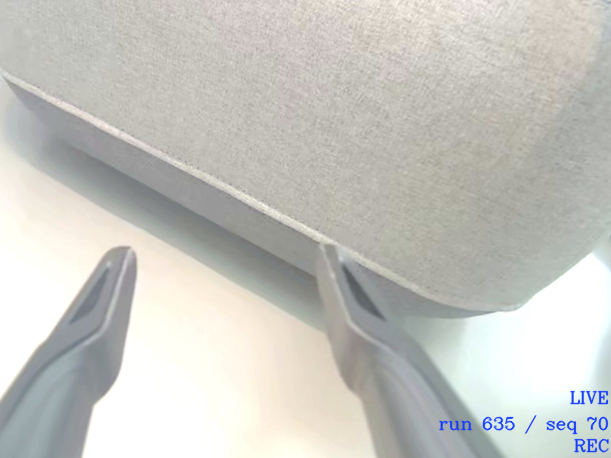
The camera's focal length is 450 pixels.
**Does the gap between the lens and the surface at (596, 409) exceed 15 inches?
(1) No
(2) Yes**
(2)

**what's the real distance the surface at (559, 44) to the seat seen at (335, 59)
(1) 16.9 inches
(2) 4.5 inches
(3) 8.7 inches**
(2)

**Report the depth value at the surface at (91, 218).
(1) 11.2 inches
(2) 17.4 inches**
(2)

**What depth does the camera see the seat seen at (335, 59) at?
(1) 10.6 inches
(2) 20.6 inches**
(1)

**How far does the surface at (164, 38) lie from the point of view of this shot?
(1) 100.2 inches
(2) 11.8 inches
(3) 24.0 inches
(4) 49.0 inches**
(2)

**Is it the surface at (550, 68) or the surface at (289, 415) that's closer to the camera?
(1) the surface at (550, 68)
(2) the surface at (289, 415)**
(1)

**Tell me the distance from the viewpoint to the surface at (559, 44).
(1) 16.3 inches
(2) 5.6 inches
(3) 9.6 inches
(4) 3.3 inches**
(3)

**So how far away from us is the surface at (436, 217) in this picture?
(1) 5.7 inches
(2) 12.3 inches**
(2)

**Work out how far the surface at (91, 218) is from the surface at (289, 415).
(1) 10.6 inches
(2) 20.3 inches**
(1)

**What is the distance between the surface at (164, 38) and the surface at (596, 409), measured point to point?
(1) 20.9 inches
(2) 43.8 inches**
(1)

